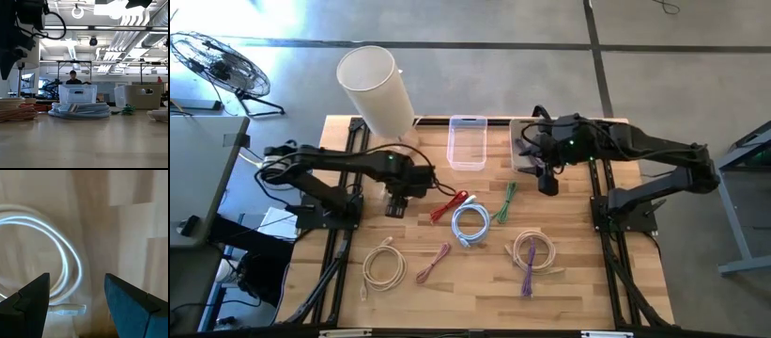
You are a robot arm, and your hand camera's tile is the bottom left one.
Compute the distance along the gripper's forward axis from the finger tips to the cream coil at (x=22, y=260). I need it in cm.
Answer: 9.1 centimeters
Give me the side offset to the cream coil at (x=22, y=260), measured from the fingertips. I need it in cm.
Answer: left: 6.7 centimeters
